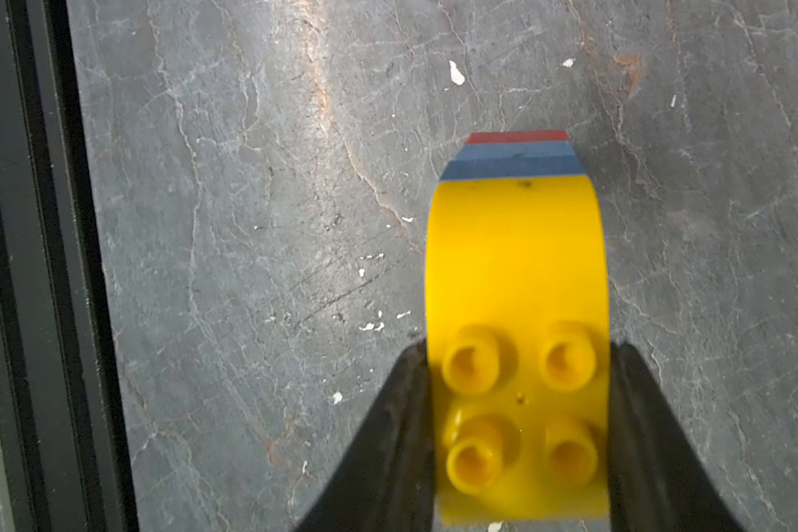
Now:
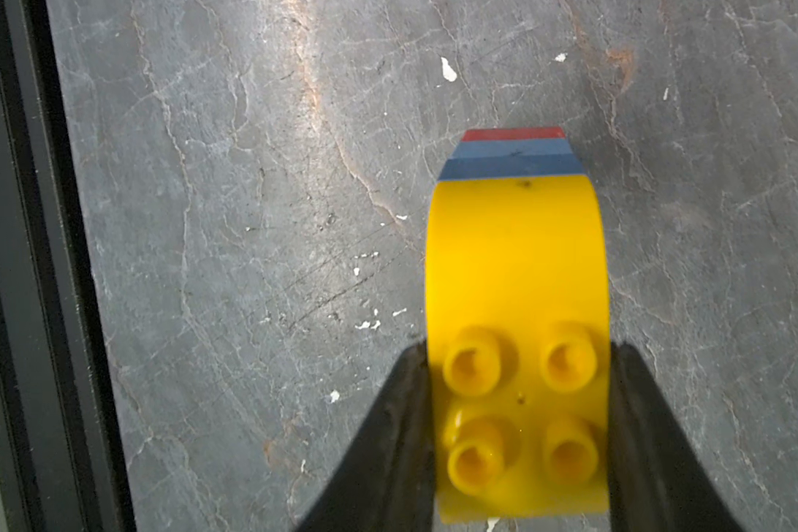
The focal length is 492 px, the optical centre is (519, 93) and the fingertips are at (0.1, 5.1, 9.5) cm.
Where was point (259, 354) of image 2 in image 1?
[264, 353]
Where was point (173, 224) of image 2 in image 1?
[182, 221]
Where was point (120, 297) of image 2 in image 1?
[129, 292]
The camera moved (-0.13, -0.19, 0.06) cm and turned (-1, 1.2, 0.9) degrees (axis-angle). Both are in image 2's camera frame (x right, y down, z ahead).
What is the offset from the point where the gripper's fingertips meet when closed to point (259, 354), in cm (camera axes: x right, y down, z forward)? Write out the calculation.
Match in image 1: (264, 353)
Lens distortion: small
With the camera's turn undone = (264, 353) rotated by (1, -1.2, -0.9) degrees = (257, 349)
Disparity in y = 349 - 354 = -5 px, too small to triangulate
Depth ≈ 24.9 cm
Right of the camera ≈ -13.1 cm
Down from the camera ≈ 12.4 cm
From the fingertips = (right, down, depth) - fingertips = (-13.1, 12.4, 24.9) - (0.1, 5.1, 9.5) = (-13.2, 7.3, 15.4) cm
Would the fingertips close on that exact spot? no
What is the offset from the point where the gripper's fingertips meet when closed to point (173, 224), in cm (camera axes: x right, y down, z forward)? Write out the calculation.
Match in image 1: (182, 221)
Lens distortion: small
With the camera's turn undone = (182, 221) rotated by (1, -1.2, -0.9) degrees = (170, 219)
Disparity in y = 219 - 224 = -5 px, too small to triangulate
Depth ≈ 24.3 cm
Right of the camera ≈ -17.1 cm
Down from the camera ≈ 6.1 cm
From the fingertips = (right, down, depth) - fingertips = (-17.1, 6.1, 24.3) - (0.1, 5.1, 9.5) = (-17.2, 1.0, 14.8) cm
Would the fingertips close on that exact spot? no
